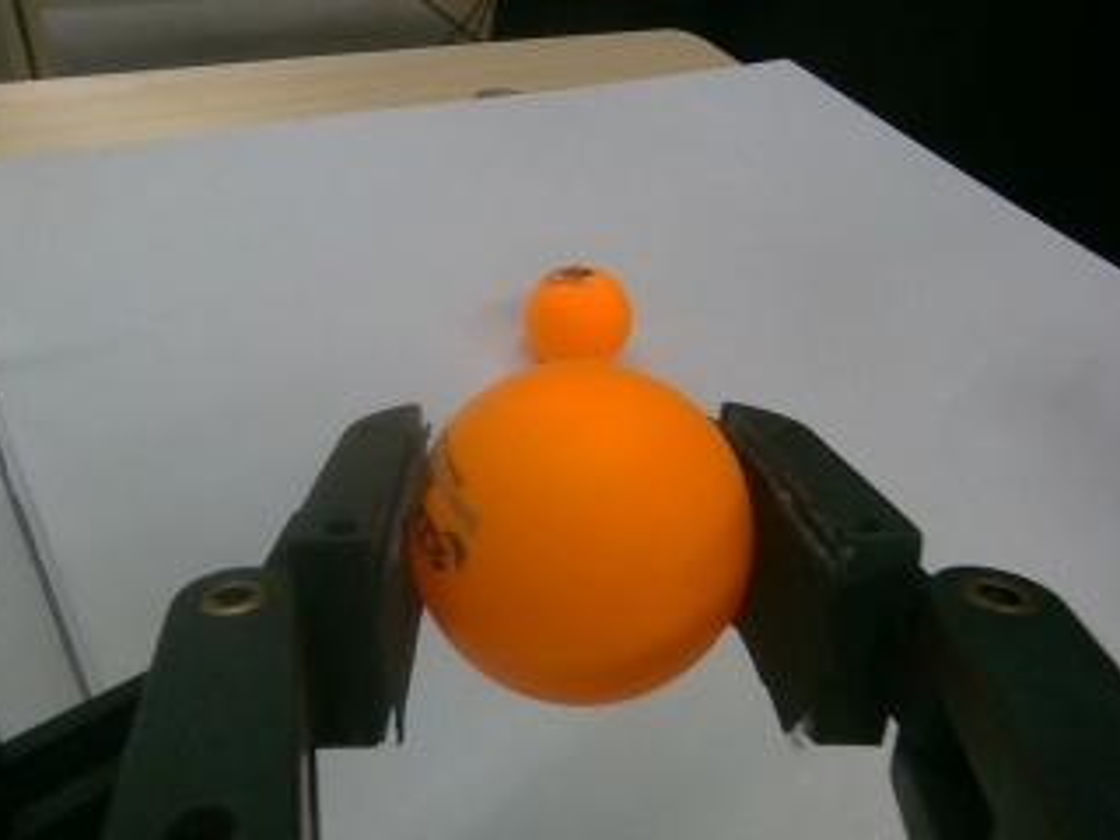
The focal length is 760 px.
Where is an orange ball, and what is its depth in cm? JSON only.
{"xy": [575, 320], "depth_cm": 26.9}
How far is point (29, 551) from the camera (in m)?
0.204
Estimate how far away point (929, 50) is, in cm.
86.7
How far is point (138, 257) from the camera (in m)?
0.286
